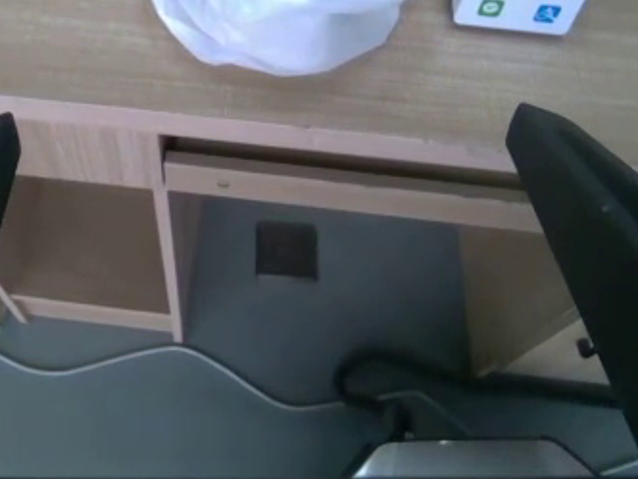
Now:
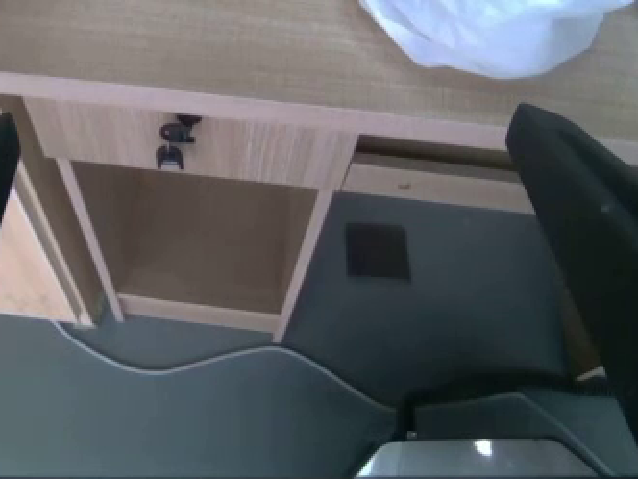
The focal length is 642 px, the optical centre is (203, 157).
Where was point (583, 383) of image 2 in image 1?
[482, 381]
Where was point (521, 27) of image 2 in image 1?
[286, 24]
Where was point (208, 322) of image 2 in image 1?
[110, 322]
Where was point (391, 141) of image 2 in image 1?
[204, 139]
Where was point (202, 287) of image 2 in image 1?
[96, 287]
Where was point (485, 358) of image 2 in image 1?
[386, 356]
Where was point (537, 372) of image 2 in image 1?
[436, 369]
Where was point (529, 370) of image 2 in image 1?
[429, 367]
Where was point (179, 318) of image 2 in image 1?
[81, 318]
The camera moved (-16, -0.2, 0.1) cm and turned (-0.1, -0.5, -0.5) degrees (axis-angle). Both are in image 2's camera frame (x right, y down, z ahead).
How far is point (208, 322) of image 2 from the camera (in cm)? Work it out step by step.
In image 1: (110, 322)
Lens distortion: small
With the camera's turn undone = (110, 322) rotated by (0.1, 0.5, 0.5) degrees = (114, 320)
Shift in x = 114 - 208 = -94 px
Pixels from centre = 114 - 203 = -89 px
Depth = (focal length * move right - pixels from centre * move ahead) / shift = (642 * (-16) - (-89) * 0.1) / (-94) = (-10272 - (-8.9)) / (-94) = -10263.1 / (-94) = 109.2 cm
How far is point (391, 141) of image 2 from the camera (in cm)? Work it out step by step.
In image 1: (204, 139)
Lens distortion: small
With the camera's turn undone = (204, 139) rotated by (0.1, 0.5, 0.5) degrees = (210, 138)
Shift in x = 210 - 391 = -181 px
Pixels from centre = 210 - 203 = 7 px
Depth = (focal length * move right - pixels from centre * move ahead) / shift = (642 * (-16) - 7 * 0.1) / (-181) = (-10272 - 0.7) / (-181) = -10272.7 / (-181) = 56.8 cm
